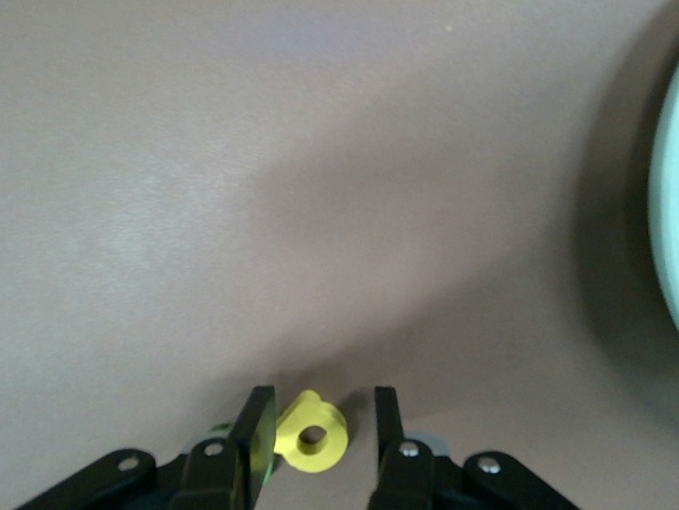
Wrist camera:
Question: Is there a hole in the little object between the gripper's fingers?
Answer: Yes, a round one.

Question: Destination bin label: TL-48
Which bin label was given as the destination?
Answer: TL-48

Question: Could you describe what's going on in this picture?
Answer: Two black gripper fingers reach in from the bottom of the view over a plain greyish surface, with a small yellow piece with a rounded loop between them. Part of a pale teal, curved-edged object shows at the right edge, and soft shadows fall across the surface.

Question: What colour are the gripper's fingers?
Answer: Black.

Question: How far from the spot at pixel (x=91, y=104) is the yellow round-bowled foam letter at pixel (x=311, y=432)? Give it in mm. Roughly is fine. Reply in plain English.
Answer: My estimate is 136 millimetres.

